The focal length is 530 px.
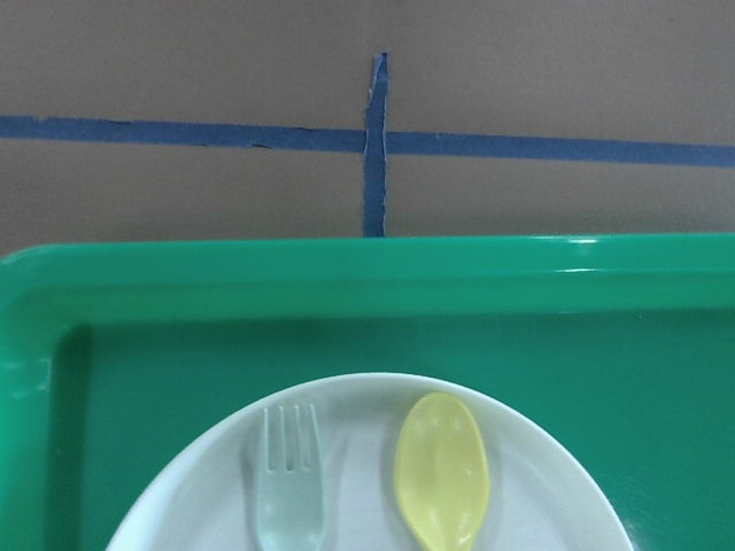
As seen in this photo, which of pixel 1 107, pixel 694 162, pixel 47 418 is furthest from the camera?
pixel 694 162

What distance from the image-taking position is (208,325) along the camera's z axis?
0.195m

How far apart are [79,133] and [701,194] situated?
259 millimetres

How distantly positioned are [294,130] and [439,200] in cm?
6.5

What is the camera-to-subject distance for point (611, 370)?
209 mm

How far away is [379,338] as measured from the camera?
0.202 meters

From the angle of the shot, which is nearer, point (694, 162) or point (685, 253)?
point (685, 253)

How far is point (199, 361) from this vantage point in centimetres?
19.4

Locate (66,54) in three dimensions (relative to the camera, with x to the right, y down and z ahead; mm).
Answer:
(-122, -91, 216)

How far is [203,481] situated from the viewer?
0.582ft

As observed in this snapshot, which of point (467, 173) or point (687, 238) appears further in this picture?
point (467, 173)

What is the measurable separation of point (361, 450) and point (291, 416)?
29mm

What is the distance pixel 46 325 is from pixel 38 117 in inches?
3.44

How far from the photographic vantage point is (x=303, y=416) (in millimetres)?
181

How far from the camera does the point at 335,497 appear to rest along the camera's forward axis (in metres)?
0.185

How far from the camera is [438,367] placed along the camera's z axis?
0.203 metres

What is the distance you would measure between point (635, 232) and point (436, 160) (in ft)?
0.291

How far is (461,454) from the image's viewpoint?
185 mm

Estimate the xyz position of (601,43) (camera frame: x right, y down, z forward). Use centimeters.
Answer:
(10.2, -10.3, 23.3)

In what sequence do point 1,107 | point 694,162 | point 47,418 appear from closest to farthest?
point 47,418, point 1,107, point 694,162

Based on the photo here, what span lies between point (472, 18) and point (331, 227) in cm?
11.0

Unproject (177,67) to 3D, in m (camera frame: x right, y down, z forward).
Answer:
(-0.078, -0.086, 0.218)

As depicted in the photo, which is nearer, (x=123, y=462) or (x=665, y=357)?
(x=123, y=462)
